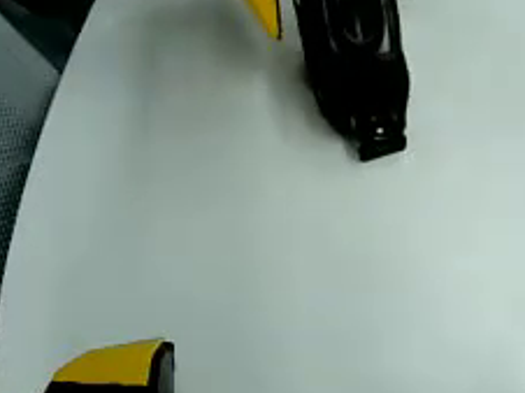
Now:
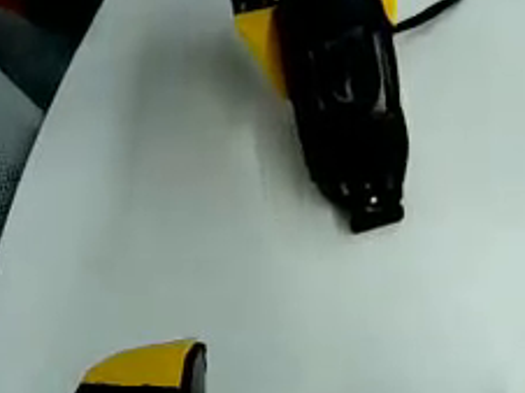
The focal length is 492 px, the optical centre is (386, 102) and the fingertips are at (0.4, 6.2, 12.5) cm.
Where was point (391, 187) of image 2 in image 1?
[395, 118]
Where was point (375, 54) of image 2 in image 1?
[380, 1]
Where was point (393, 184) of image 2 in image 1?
[397, 116]
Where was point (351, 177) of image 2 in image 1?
[359, 112]
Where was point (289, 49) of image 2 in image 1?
[298, 3]
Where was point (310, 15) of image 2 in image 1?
out of view
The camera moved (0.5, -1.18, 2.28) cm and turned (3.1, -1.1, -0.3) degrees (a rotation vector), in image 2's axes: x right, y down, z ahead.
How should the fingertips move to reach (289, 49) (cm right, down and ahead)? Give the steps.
Match in image 1: (298, 3)
Lens distortion: small
With the camera's turn undone = (298, 3) rotated by (-3.1, 1.1, 0.3) degrees = (309, 30)
Disparity in x = 309 - 289 = 20 px
Pixels from centre = 309 - 386 = -77 px
Depth = (focal length · move right - pixels from centre · move ahead) / disparity = (492 · 0.5 - (-77) · 2.28) / 20 = (246 - (-175.56)) / 20 = 421.56 / 20 = 21.1 cm
Right of the camera = (x - centre x) · depth / focal length = (289 - 386) · 21.1 / 492 = -4.2 cm
Down from the camera = (y - centre y) · depth / focal length = (49 - 102) · 21.1 / 492 = -2.3 cm
Offset = (right, down, depth) - fingertips = (-4.2, -2.3, 21.1) - (0.4, 6.2, 12.5) = (-4.6, -8.5, 8.6) cm
Would closing now pinch that exact spot? no
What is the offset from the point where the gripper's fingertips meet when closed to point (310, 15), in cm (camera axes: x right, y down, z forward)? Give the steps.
Match in image 1: out of view, so can't triangulate
Estimated depth ≈ 20.1 cm
Right of the camera = (x - centre x) · depth / focal length = (310 - 386) · 20.1 / 492 = -3.1 cm
Down from the camera = (y - centre y) · depth / focal length = (15 - 102) · 20.1 / 492 = -3.6 cm
Offset = (right, down, depth) - fingertips = (-3.1, -3.6, 20.1) - (0.4, 6.2, 12.5) = (-3.5, -9.8, 7.6) cm
Would closing now pinch that exact spot? no
